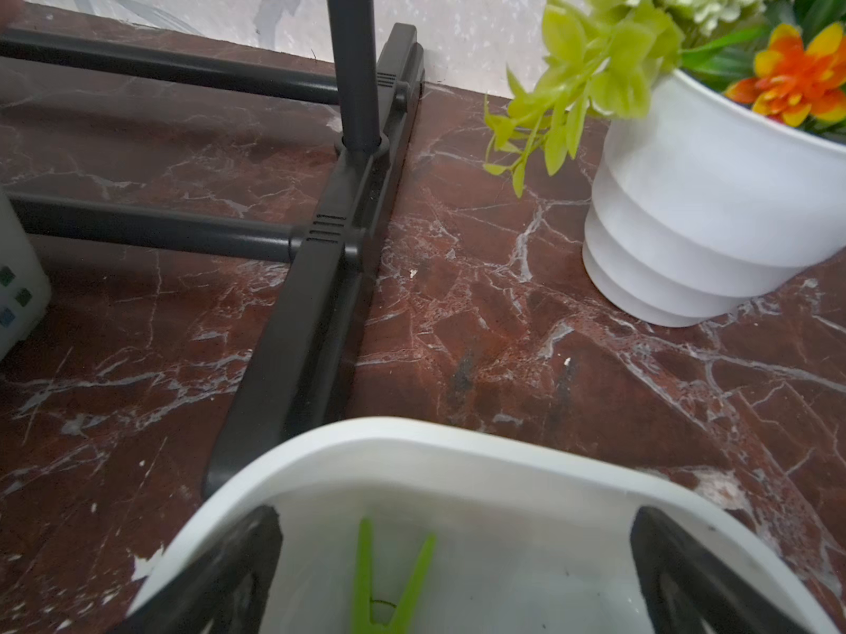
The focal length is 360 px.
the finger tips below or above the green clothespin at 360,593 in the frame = above
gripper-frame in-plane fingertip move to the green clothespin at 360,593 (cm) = left 3 and down 4
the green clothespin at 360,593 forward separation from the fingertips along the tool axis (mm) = 6
